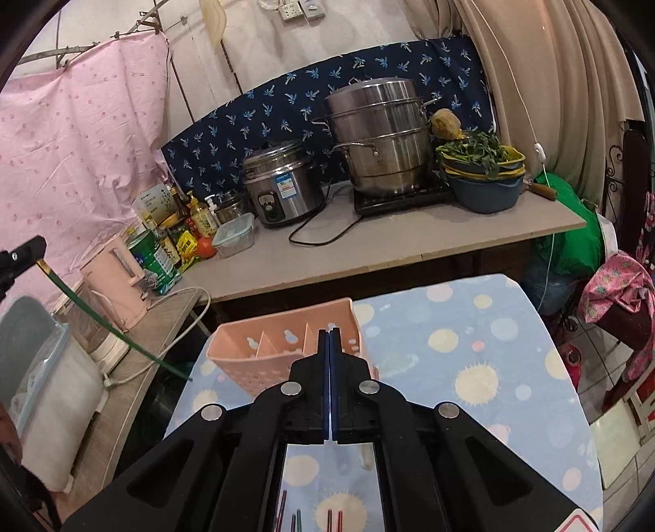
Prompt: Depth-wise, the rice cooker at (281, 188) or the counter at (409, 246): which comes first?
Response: Of the counter at (409, 246) and the rice cooker at (281, 188), the one nearer the lens is the counter.

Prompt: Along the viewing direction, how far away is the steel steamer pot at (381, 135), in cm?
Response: The estimated depth of the steel steamer pot at (381, 135) from the camera is 54.7 cm.

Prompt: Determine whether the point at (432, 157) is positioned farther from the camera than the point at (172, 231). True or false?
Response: False.

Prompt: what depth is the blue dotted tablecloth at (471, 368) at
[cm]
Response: Measured from the camera, the blue dotted tablecloth at (471, 368) is 29.5 cm away.

